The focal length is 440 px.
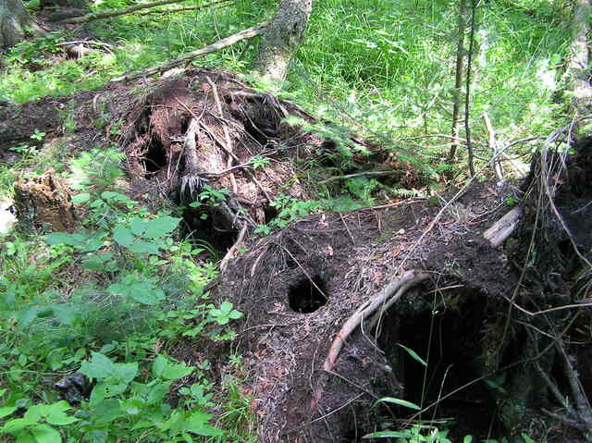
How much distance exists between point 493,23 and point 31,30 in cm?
683

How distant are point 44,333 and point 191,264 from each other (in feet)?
3.76

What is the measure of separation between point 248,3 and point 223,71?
110 inches

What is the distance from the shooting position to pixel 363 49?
20.6ft

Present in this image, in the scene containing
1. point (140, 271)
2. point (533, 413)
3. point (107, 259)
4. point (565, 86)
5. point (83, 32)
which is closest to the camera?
point (533, 413)

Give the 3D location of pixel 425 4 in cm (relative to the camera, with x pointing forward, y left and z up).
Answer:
(559, -164, 275)

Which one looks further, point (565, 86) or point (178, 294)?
point (565, 86)

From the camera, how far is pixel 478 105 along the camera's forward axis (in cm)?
455

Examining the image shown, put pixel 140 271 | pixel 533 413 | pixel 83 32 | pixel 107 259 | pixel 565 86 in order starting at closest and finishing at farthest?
pixel 533 413 < pixel 107 259 < pixel 140 271 < pixel 565 86 < pixel 83 32

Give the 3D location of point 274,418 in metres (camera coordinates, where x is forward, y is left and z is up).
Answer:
(2.27, 0.11, -1.01)

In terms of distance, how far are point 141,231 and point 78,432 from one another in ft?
3.16

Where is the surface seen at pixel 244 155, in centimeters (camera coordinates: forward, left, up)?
(470, 55, 70)

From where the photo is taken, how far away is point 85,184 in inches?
153

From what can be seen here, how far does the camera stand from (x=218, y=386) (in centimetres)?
257

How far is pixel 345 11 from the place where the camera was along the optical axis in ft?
23.0

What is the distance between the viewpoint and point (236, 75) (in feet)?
17.5

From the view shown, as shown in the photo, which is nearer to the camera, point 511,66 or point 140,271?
point 140,271

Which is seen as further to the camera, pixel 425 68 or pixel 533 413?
pixel 425 68

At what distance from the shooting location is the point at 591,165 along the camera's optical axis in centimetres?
220

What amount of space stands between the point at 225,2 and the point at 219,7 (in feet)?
0.78

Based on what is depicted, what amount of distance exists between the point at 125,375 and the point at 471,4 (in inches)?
116

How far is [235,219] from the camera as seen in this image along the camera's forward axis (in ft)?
12.9

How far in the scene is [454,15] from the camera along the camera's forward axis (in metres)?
3.19
